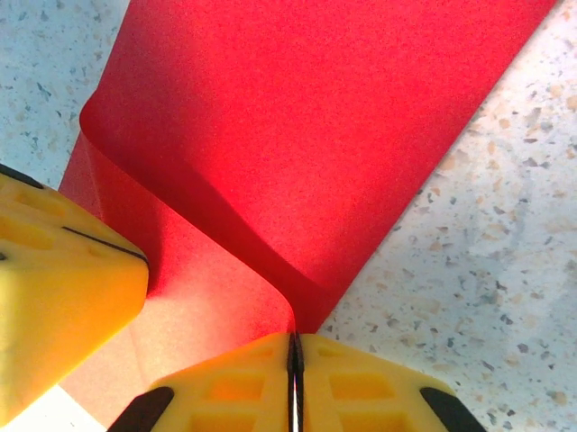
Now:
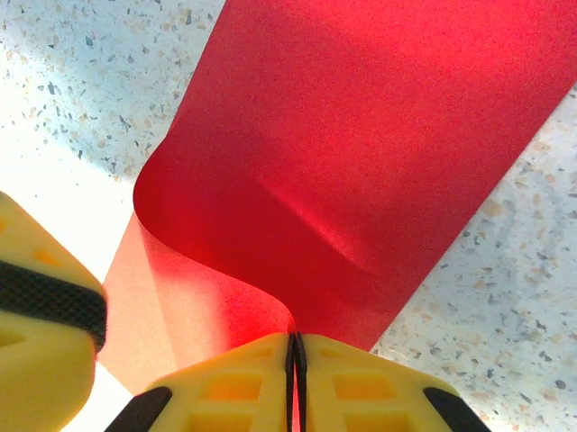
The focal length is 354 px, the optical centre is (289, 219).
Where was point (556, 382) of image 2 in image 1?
[519, 345]
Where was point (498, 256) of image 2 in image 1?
[453, 214]
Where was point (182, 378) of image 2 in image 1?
on the gripper
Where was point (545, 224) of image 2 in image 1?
[502, 174]
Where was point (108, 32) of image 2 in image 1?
out of view
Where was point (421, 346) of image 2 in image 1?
[377, 318]
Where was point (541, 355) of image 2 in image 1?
[502, 318]
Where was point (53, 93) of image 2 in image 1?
out of view
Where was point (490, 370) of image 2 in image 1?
[451, 338]
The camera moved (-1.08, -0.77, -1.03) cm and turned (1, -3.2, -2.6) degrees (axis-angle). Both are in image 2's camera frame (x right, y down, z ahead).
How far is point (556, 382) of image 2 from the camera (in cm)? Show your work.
Same point in image 1: (519, 345)
Lens distortion: small
Corrected for the turn = (519, 345) rotated by (-1, 3.2, 2.6) degrees = (543, 368)
Shift in y = 368 − 382 = -14 px
Pixels from centre = 368 − 219 = 149 px
Depth = (focal length × move down − pixels from centre × move ahead) ÷ shift = (354 × (-0.77) − 149 × (-1.03)) ÷ (-14) = (-272.58 − (-153.47)) ÷ (-14) = -119.11 ÷ (-14) = 8.5 cm
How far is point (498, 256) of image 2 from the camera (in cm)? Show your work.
Same point in image 1: (453, 214)
Lens distortion: small
Corrected for the turn = (453, 214) rotated by (-1, 3.2, 2.6) degrees = (478, 228)
Shift in y = 228 − 256 = -28 px
Pixels from centre = 228 − 219 = 9 px
Depth = (focal length × move down − pixels from centre × move ahead) ÷ shift = (354 × (-0.77) − 9 × (-1.03)) ÷ (-28) = (-272.58 − (-9.27)) ÷ (-28) = -263.31 ÷ (-28) = 9.4 cm
